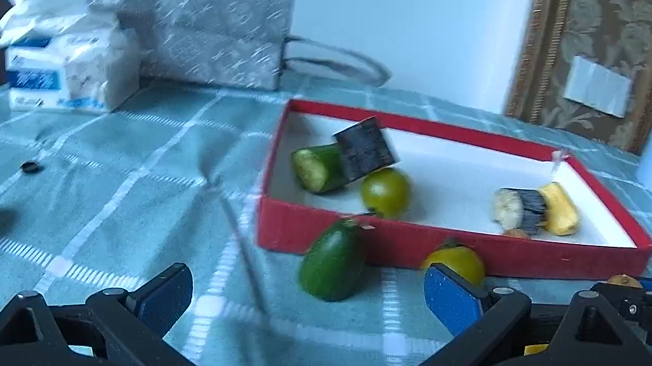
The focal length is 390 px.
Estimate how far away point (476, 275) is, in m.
0.19
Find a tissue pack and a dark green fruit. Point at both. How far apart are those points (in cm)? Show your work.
Tissue pack: pixel (68, 72), depth: about 32.1 cm
Dark green fruit: pixel (332, 260), depth: about 18.5 cm
Gap across the image: about 28.4 cm
Depth gap = 32.1 - 18.5 = 13.6 cm
Distance = sqrt(gap across the image^2 + depth gap^2) = sqrt(28.4^2 + 13.6^2) = 31.5 cm
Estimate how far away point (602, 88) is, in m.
0.63
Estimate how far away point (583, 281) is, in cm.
23.1
